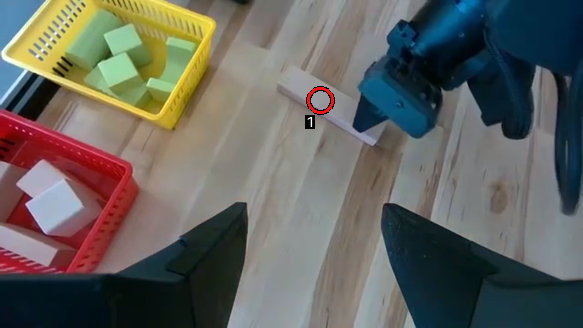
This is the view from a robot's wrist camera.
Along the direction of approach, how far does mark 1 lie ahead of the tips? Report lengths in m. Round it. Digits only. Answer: 0.22
